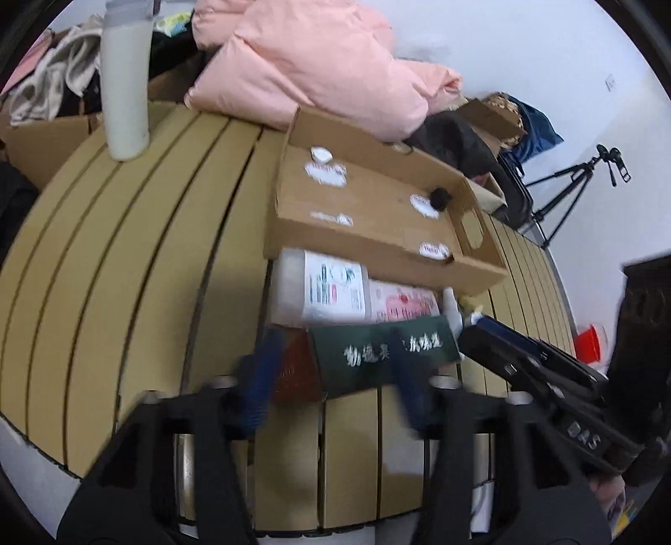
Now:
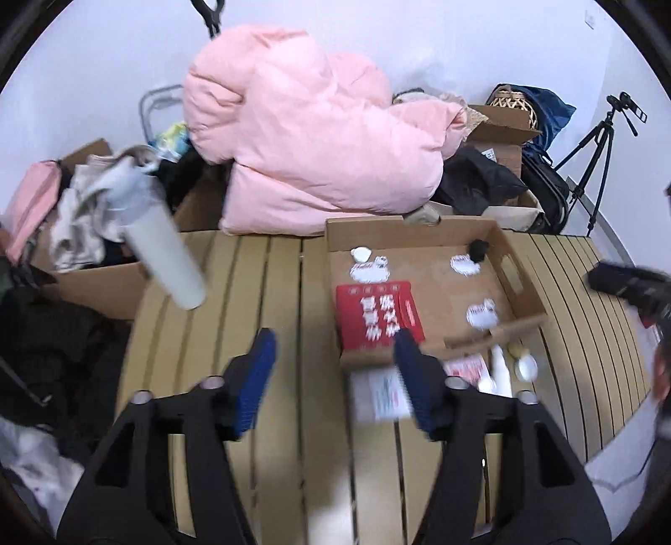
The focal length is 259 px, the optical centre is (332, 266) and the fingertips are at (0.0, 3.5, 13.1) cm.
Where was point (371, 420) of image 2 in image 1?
[297, 308]
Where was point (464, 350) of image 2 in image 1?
[417, 273]
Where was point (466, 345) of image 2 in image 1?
[422, 262]
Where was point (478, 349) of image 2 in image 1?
[430, 283]
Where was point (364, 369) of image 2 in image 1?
[299, 248]
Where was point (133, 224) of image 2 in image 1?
[123, 27]
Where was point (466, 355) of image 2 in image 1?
[415, 286]
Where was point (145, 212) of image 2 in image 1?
[138, 21]
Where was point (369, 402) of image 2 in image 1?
[299, 286]
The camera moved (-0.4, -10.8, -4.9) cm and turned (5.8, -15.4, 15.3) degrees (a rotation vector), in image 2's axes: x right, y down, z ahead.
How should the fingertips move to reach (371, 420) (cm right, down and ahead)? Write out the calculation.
In image 1: (297, 308)
Lens distortion: too large to triangulate
Depth by eye ~ 23.6 cm
Right of the camera ~ 4.1 cm
Down from the camera ~ 16.2 cm
From the fingertips = (right, down, depth) - fingertips = (4.1, 16.2, 23.6) - (0.0, 3.5, 13.1) = (4.1, 12.7, 10.5) cm
Would closing now pinch that exact spot? no
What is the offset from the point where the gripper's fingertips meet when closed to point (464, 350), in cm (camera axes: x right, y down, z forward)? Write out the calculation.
In image 1: (417, 273)
Lens distortion: too large to triangulate
Depth by eye ~ 28.0 cm
Right of the camera ~ 16.3 cm
Down from the camera ~ 10.4 cm
From the fingertips = (right, down, depth) - fingertips = (16.3, 10.4, 28.0) - (0.0, 3.5, 13.1) = (16.3, 6.9, 14.9) cm
Would closing now pinch that exact spot? no
